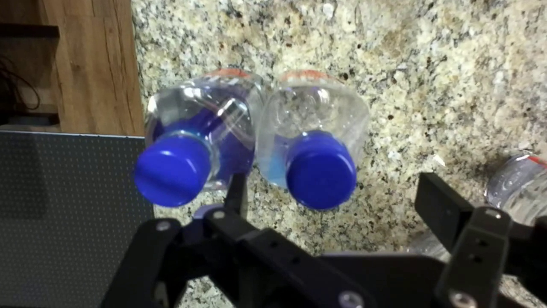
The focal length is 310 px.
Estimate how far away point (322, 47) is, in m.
0.283
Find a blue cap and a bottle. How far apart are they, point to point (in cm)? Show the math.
Blue cap: at (322, 174), depth ≈ 12.9 cm
Bottle: at (314, 121), depth ≈ 16.3 cm
Offset in the image plane ≈ 2.6 cm
Depth offset = 16.3 - 12.9 = 3.4 cm
Total distance = √(offset in the image plane² + depth offset²) = √(2.6² + 3.4²) = 4.3 cm
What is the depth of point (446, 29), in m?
0.274
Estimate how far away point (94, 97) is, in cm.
119.9
